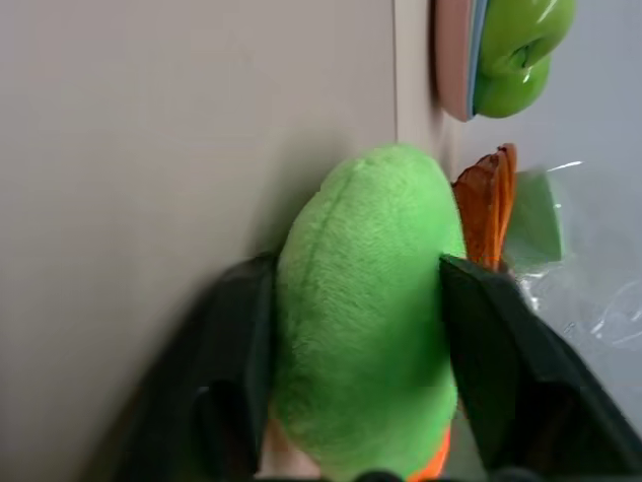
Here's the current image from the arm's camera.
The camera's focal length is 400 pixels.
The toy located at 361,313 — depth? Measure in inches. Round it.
Around 3 inches.
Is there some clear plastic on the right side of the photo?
Yes, there is clear, shiny plastic on the right side.
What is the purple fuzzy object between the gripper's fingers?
It's green, not purple; it looks like a plush toy.
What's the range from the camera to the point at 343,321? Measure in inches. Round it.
Around 3 inches.
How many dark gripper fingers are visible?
There are two dark gripper fingers visible.
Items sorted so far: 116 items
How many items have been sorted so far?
So far, 116 items have been sorted.
